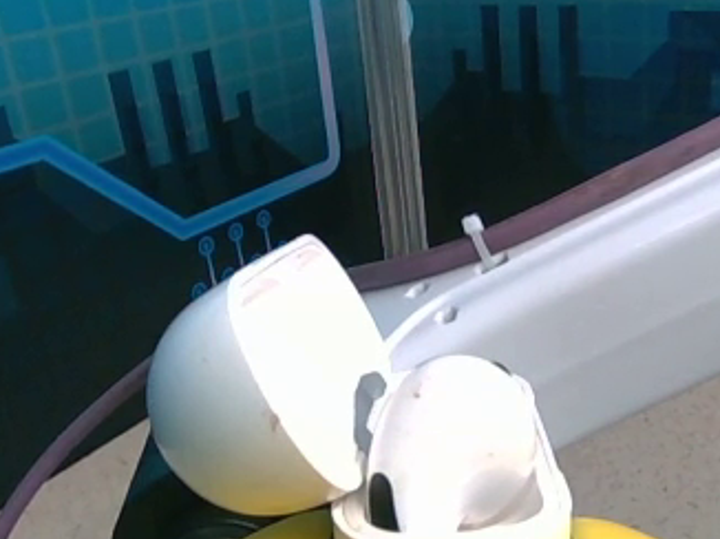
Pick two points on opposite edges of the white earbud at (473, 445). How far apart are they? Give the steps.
True span ≈ 1.5 cm
Opposite edges: (372, 445), (535, 445)
Apparent span = 535 - 372 = 163 px
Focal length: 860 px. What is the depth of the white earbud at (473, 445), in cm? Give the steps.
Depth = focal length · true span / apparent span = 860 · 1.5 / 163 = 7.9 cm
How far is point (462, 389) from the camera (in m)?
0.08
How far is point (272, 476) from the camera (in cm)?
7.5
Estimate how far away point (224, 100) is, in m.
0.78
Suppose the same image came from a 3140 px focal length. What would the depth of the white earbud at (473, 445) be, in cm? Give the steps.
Depth = focal length · true span / apparent span = 3140 · 1.5 / 163 = 28.9 cm
